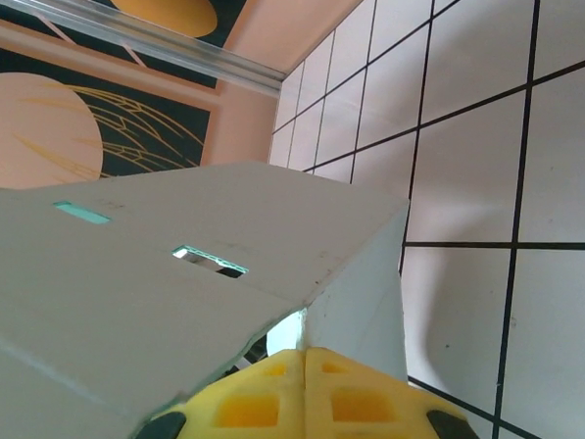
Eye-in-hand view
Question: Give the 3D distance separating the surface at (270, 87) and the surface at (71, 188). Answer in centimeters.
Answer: 67.2cm

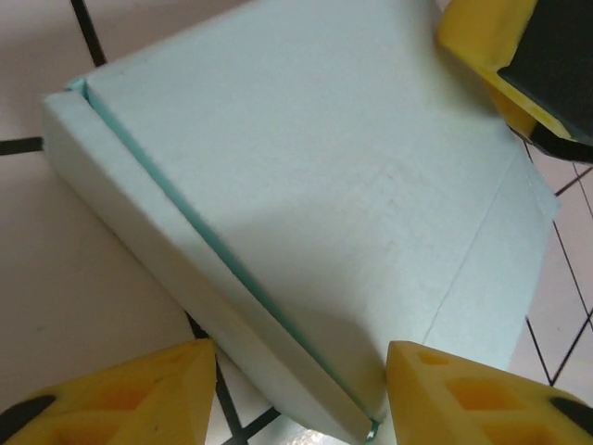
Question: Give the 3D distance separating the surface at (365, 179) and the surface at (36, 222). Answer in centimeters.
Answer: 8.8cm

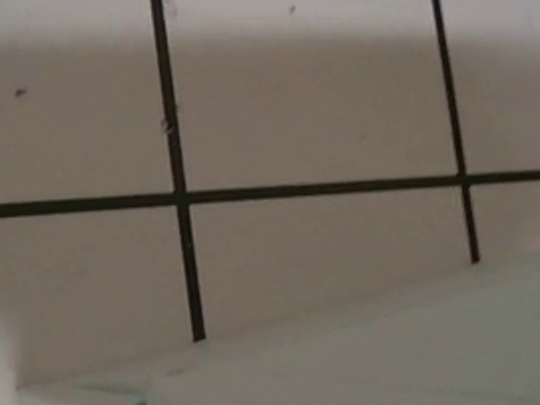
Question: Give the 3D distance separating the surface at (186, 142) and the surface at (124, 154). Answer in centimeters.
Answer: 1.9cm

